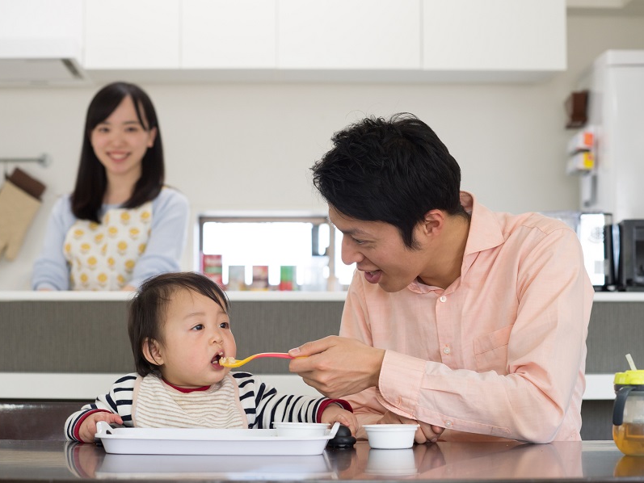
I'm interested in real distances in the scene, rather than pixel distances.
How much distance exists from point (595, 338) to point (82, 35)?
8.52 feet

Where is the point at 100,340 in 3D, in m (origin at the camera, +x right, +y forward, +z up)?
(-0.60, 2.25, -0.27)

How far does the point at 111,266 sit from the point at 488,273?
1327 millimetres

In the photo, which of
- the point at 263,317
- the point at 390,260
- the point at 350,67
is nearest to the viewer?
the point at 390,260

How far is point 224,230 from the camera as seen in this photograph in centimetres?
428

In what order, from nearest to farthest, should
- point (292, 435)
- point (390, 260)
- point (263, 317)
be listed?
1. point (292, 435)
2. point (390, 260)
3. point (263, 317)

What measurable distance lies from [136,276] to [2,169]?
215cm

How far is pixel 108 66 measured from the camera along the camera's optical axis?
3.69 metres

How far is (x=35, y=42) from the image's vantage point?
3496mm

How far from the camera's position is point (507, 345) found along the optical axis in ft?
4.78

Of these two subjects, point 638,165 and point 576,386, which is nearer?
point 576,386

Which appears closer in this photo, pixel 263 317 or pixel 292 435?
pixel 292 435

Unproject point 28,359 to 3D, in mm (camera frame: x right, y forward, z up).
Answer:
(-801, 2263, -323)

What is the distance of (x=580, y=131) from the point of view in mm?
4057

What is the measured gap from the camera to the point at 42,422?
1531mm

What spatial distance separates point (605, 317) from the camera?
7.52 ft

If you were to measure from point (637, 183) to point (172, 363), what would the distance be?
285 cm

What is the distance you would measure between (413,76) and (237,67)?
83 cm

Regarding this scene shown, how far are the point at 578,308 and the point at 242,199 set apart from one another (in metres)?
2.94

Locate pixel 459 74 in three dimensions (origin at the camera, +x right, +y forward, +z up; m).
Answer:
(0.65, 3.88, 0.78)

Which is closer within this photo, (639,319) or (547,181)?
(639,319)

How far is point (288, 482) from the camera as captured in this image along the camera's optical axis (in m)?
0.84

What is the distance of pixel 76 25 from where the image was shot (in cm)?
371
